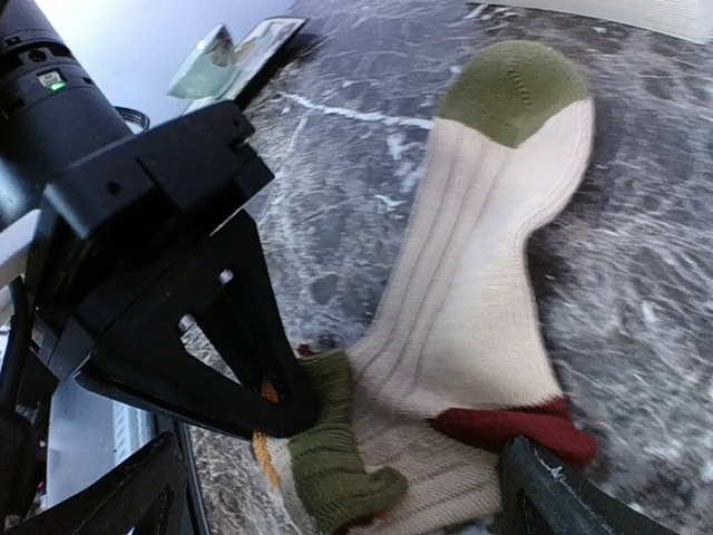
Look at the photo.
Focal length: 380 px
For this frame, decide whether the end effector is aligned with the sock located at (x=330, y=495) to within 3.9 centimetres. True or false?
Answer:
True
